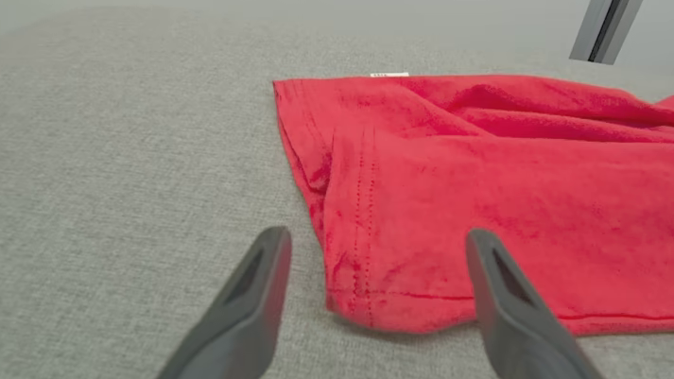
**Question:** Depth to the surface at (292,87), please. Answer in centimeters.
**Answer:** That's 27.5 cm.

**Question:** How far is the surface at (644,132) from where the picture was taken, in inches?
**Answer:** The depth is 8.9 in.

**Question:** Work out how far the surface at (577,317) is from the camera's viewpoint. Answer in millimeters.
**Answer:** Approximately 156 mm.

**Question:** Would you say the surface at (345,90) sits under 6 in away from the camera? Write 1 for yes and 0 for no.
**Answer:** 0

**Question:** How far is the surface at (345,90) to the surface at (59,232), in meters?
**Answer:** My estimate is 0.155 m.

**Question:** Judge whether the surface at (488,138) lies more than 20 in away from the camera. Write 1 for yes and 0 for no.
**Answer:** 0

